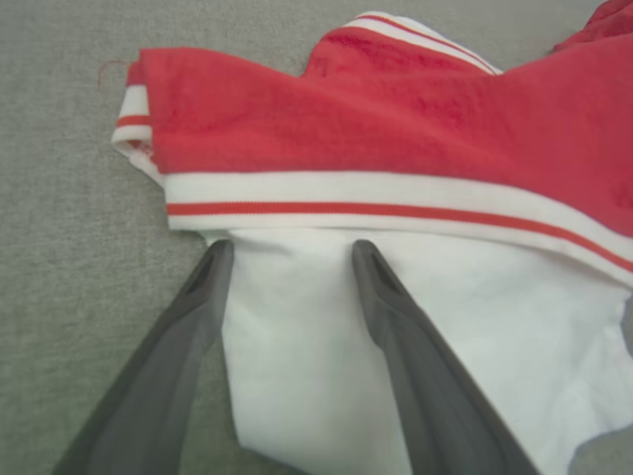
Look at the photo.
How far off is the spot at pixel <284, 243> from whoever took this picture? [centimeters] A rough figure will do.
10 centimeters or so.
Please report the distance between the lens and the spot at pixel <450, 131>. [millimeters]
121 millimeters from the camera.
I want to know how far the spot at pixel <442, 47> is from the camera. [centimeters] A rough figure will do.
That's 15 centimeters.
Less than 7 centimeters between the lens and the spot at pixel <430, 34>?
no
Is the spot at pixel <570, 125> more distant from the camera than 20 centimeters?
no
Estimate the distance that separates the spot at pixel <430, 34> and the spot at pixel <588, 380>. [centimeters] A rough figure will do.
About 16 centimeters.
